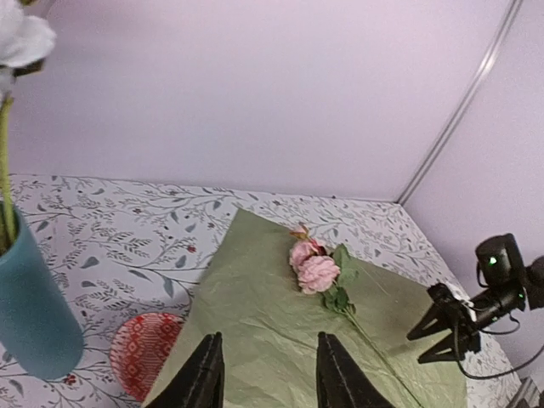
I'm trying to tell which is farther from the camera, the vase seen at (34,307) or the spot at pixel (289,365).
The spot at pixel (289,365)
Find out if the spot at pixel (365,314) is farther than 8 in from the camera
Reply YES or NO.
YES
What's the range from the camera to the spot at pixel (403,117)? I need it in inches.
27.4 in
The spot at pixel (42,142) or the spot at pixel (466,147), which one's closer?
The spot at pixel (42,142)
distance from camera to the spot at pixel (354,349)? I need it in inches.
16.7 in
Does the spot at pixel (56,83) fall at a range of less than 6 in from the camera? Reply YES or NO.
NO
